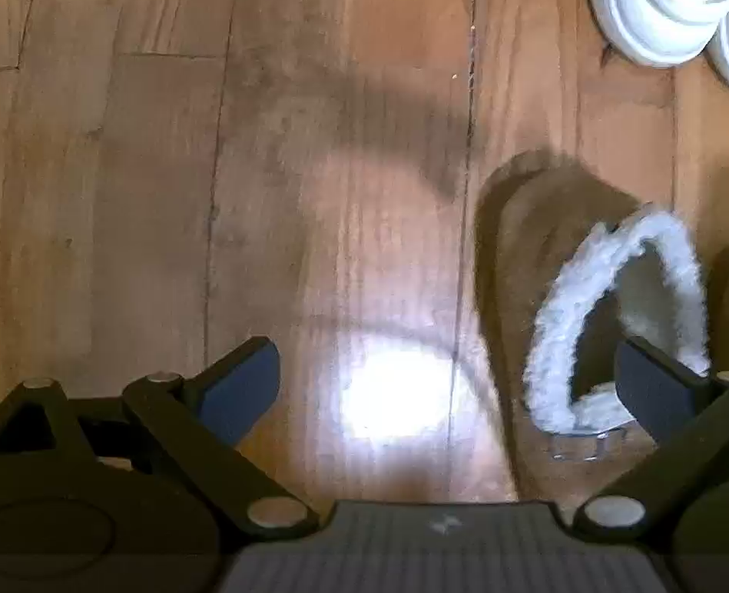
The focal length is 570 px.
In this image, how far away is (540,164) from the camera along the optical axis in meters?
0.31

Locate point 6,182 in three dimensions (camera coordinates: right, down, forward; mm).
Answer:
(-212, -57, 283)

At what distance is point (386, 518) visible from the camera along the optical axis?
67mm

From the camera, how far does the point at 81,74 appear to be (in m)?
0.28

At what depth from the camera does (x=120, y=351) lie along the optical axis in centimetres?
30.4

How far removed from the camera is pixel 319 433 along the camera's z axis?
0.32 metres

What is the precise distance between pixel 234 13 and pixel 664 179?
0.28 meters

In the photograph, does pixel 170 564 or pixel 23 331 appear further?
pixel 23 331

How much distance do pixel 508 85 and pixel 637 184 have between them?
10.2cm

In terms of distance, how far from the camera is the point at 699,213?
0.33m

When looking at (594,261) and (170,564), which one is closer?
(170,564)

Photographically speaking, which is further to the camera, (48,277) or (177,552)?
(48,277)

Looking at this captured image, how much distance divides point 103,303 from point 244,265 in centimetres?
8.6

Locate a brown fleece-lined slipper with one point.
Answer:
(560,260)

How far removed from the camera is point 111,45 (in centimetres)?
28.0

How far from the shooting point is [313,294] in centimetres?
31.1

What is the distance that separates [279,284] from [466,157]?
125mm

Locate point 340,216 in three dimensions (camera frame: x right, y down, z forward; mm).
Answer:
(-13, -43, 307)
